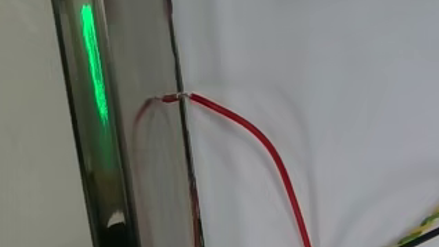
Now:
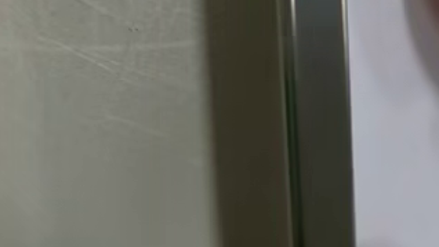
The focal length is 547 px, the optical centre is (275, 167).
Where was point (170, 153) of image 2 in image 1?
out of view
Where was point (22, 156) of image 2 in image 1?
out of view
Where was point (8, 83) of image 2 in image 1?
out of view
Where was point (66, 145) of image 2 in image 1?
out of view
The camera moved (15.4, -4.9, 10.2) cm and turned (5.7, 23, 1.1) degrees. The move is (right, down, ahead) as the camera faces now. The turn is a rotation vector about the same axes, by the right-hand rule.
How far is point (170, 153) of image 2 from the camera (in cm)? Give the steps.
Match in image 1: out of view, so can't triangulate
Estimated depth ≈ 11.5 cm
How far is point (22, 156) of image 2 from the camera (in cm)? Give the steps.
Match in image 1: out of view, so can't triangulate
Estimated depth ≈ 10.3 cm
